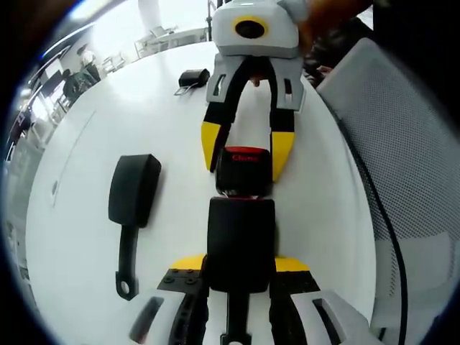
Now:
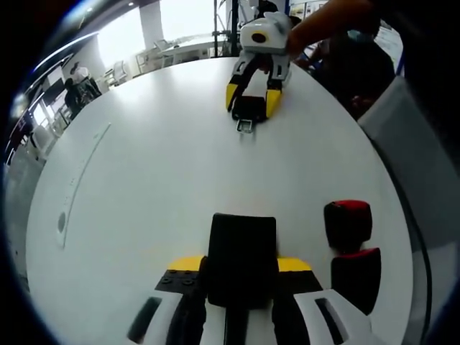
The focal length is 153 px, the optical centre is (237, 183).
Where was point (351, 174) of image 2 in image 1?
hidden
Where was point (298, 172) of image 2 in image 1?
hidden
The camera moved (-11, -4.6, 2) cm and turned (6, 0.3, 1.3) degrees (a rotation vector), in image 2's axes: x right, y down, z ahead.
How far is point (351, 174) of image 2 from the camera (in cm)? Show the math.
In image 1: hidden, so can't triangulate
Depth ≈ 17.1 cm
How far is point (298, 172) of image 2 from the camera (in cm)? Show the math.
In image 1: hidden, so can't triangulate
Depth ≈ 17.3 cm
